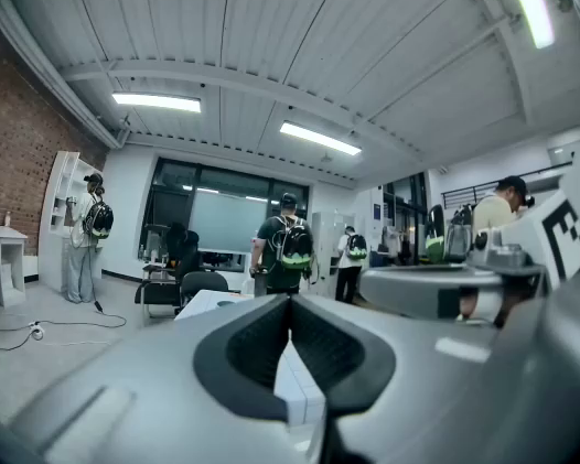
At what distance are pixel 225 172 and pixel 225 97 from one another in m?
1.937

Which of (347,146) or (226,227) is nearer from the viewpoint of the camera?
(347,146)

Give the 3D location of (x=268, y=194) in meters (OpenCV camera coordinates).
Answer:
(-0.510, -0.888, 3.845)

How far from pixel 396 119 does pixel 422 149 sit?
1.089 meters

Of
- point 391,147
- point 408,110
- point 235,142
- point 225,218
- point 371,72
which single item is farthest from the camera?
point 225,218

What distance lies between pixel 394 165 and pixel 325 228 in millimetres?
2068

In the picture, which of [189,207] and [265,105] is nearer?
[265,105]

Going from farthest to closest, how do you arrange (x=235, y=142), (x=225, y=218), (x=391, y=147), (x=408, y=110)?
1. (x=225, y=218)
2. (x=235, y=142)
3. (x=391, y=147)
4. (x=408, y=110)

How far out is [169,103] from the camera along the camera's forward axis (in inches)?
52.84

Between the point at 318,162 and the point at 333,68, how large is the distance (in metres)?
2.225

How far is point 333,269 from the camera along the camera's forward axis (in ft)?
11.385

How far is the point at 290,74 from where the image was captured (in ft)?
4.491

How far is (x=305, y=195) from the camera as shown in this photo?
4.167 metres

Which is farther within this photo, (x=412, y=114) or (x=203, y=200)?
(x=203, y=200)

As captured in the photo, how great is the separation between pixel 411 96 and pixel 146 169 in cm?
457.6

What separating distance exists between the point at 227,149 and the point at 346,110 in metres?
2.415

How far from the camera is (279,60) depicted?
3.907 ft

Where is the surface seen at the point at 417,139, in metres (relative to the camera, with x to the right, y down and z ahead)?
(2.170, -1.506, 2.156)

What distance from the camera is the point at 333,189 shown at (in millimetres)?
4075

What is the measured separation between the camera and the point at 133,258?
2495mm

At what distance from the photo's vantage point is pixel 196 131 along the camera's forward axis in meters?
2.452

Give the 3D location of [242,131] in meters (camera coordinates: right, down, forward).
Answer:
(-0.825, -1.721, 2.485)

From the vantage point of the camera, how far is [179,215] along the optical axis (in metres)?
3.101
